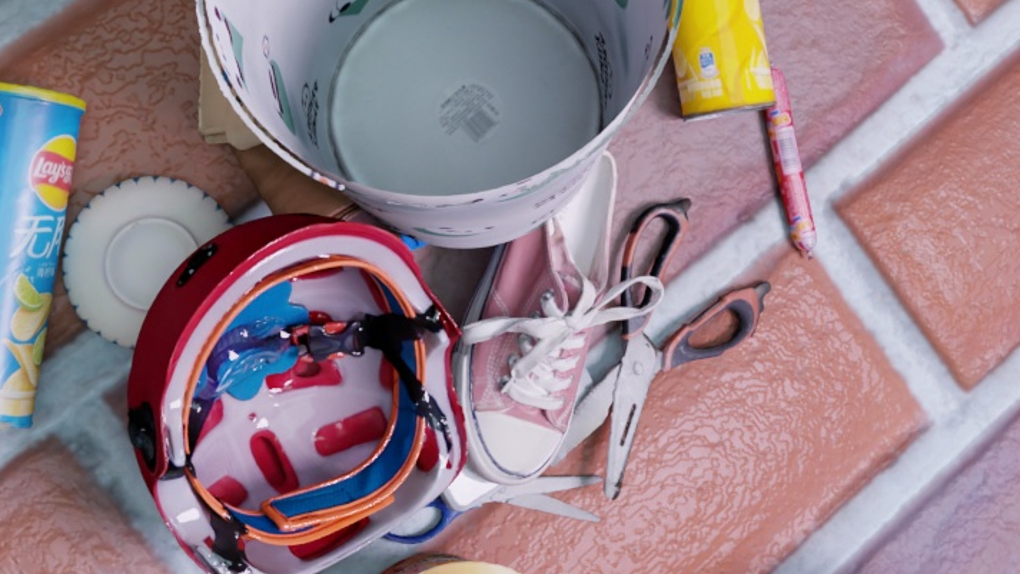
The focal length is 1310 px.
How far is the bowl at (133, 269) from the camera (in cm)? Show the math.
Edge pixels: (200, 188), (88, 328)
Real size across the line of sight ~ 11.6 cm
Size in the image = sqrt((200 - 88)**2 + (328 - 188)**2) = 179 px
Depth = focal length * real size / size in the image = 1310 * 11.6 / 179 = 84.9 cm
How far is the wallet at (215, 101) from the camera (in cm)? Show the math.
Edge pixels: (201, 57), (258, 146)
Real size across the line of sight ~ 6.9 cm
Size in the image = sqrt((258 - 201)**2 + (146 - 57)**2) = 106 px
Depth = focal length * real size / size in the image = 1310 * 6.9 / 106 = 85.3 cm
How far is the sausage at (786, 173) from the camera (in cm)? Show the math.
Edge pixels: (771, 68), (807, 255)
Real size across the line of sight ~ 14.3 cm
Size in the image = sqrt((807 - 771)**2 + (255 - 68)**2) = 190 px
Depth = focal length * real size / size in the image = 1310 * 14.3 / 190 = 98.6 cm
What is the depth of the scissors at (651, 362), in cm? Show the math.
Edge pixels: (769, 282), (602, 485)
Real size across the line of sight ~ 19.0 cm
Size in the image = sqrt((769 - 602)**2 + (485 - 282)**2) = 263 px
Depth = focal length * real size / size in the image = 1310 * 19.0 / 263 = 94.6 cm
